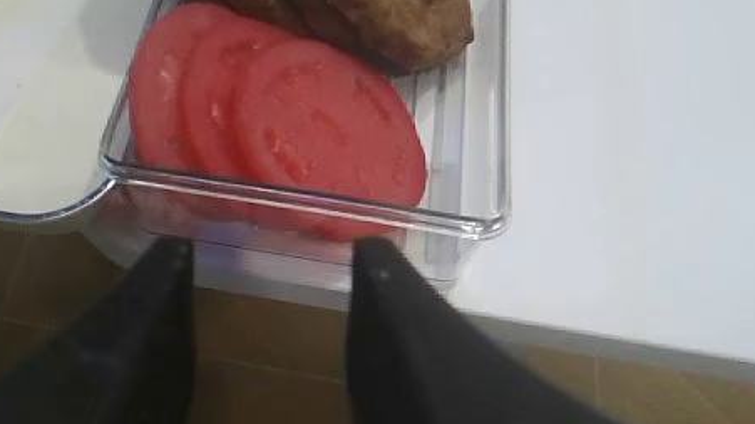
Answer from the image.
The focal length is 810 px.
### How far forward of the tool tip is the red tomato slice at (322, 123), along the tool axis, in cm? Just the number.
16.7

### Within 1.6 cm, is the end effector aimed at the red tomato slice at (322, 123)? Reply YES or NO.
NO

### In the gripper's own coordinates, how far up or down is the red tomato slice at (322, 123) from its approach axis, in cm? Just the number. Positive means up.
-3.6

